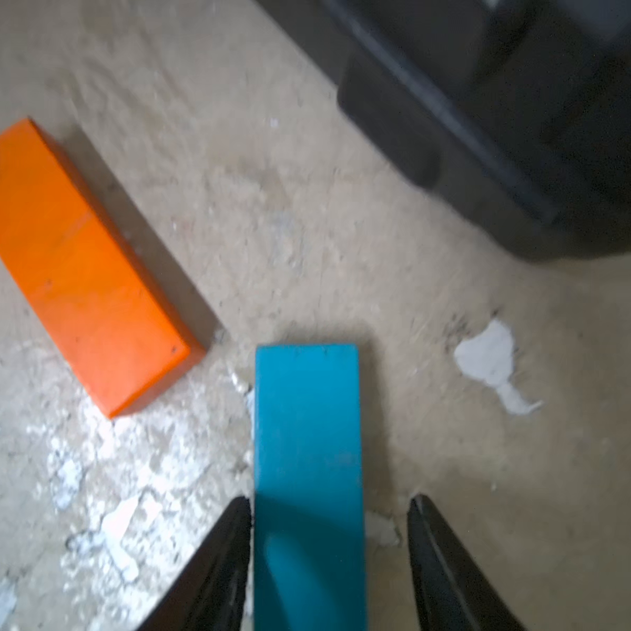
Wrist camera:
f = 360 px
> Q: lateral offset of the sky blue bar at column 307, row 529 from the end effector's fingertips. Give it in m. Reply in plain English.
The off-center distance of the sky blue bar at column 307, row 529 from the gripper centerline is 0.006 m to the left.
> Specify the displacement of the fingertips to the orange bar at column 128, row 347, resolved along the gripper's left-right, up-down and forward-back axes. Give it in m. Reply in plain English.
The move that takes the tool tip to the orange bar at column 128, row 347, in its own frame, is 0.056 m to the left, 0.036 m up and 0.022 m forward.
